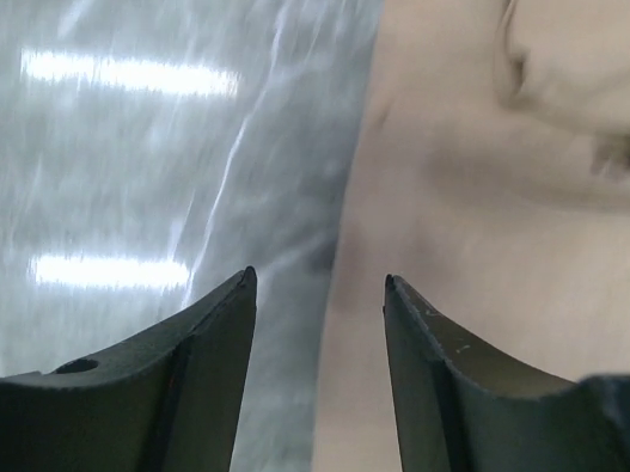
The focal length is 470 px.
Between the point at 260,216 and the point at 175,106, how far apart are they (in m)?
0.058

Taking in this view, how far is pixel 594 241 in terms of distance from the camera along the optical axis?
0.744 feet

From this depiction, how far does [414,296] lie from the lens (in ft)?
0.393

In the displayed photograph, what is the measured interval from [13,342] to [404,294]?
18.2cm

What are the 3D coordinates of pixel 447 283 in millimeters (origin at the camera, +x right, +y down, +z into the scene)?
(64, 23, 222)

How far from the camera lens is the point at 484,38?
20.2 centimetres

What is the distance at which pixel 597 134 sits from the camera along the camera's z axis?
210 millimetres

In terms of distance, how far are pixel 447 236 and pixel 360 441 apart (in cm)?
11.4

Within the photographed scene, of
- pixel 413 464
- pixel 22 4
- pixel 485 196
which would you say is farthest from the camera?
pixel 485 196

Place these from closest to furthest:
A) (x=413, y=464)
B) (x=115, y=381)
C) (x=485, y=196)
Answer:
(x=115, y=381) → (x=413, y=464) → (x=485, y=196)

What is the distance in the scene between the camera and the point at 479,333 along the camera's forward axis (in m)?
0.227

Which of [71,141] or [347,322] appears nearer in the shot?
[71,141]

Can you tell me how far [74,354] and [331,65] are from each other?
0.172 m

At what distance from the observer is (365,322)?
8.94 inches

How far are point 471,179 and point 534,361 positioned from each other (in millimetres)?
102

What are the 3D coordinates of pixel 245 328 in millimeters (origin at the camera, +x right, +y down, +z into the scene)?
(-20, 26, 135)

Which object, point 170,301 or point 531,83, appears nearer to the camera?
point 531,83

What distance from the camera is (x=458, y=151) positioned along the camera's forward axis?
0.212 m

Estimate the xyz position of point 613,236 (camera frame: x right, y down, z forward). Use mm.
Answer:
(151, 0, 228)

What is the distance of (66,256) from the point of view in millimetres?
204

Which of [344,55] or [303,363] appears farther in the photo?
[303,363]

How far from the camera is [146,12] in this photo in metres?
0.187

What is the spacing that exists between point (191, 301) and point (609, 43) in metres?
0.217
